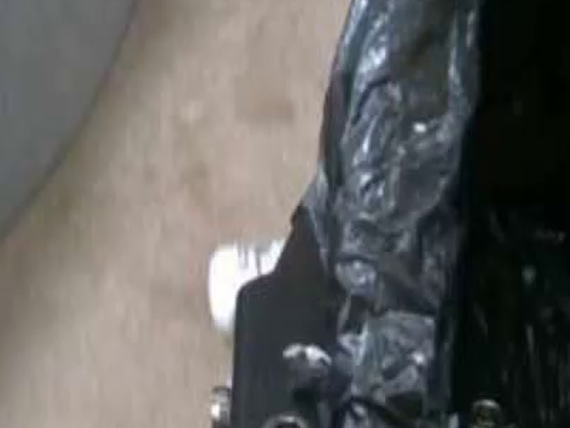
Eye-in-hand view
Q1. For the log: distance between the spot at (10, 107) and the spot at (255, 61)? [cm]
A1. 22.3

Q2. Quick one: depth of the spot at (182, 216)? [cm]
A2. 56.8

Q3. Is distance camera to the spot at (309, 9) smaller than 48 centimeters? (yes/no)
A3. No.

